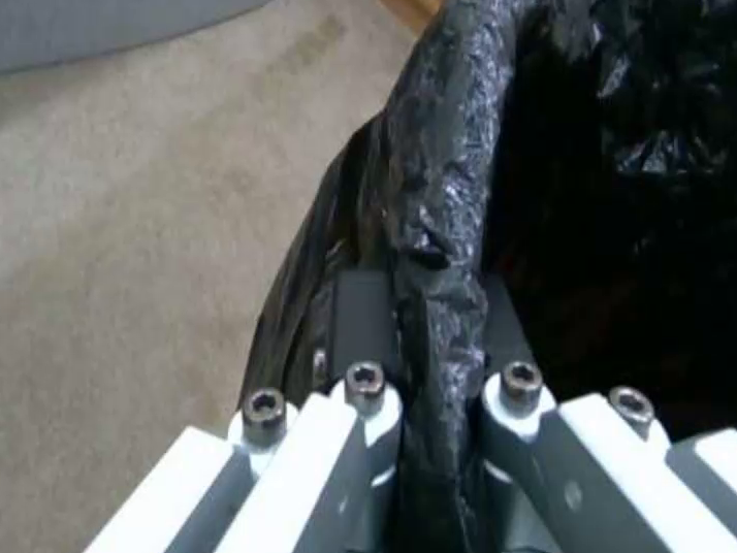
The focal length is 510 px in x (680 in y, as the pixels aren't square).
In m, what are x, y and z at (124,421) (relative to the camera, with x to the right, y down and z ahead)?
(-0.211, 0.094, 0.434)

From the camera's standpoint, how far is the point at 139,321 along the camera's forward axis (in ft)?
1.598

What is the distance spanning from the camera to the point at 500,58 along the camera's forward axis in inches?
4.99

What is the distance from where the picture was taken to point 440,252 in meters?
0.105

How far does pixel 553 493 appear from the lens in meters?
0.081

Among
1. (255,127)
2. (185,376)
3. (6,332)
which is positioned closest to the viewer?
(6,332)

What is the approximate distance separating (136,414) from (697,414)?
1.363 ft

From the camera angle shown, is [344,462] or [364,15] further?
[364,15]

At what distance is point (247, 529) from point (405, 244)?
0.058 meters

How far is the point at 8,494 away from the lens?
0.364 metres

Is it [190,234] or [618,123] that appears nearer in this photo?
[618,123]

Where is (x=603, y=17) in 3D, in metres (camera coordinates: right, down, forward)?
(0.077, -0.064, 0.163)

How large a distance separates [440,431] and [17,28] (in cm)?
59.7

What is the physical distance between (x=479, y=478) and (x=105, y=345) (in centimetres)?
44.8

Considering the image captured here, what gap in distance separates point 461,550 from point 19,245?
505 mm

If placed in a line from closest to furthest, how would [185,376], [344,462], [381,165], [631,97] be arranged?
[344,462] → [381,165] → [631,97] → [185,376]

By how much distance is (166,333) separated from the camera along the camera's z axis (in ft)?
1.627

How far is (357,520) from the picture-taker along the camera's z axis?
0.087 meters

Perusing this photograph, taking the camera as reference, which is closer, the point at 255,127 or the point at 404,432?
the point at 404,432

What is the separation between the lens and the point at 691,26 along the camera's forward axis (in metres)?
0.165

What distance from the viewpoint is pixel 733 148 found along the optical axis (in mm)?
187

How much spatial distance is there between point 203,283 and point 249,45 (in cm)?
39.5

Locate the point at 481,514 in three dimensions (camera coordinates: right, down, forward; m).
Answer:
(0.021, 0.033, 0.093)
